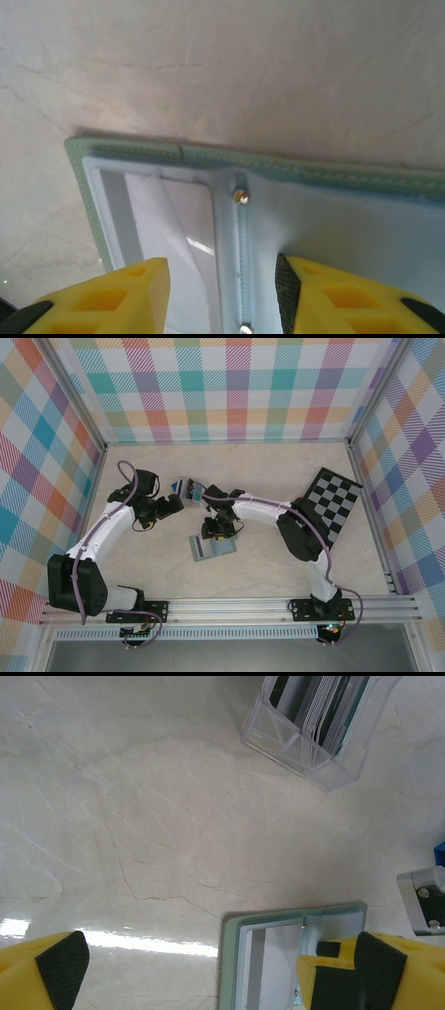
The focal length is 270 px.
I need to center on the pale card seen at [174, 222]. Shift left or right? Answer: left
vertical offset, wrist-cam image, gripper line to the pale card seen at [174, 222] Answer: 0.3in up
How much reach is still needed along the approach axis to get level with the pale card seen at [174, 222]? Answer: about 0.7in
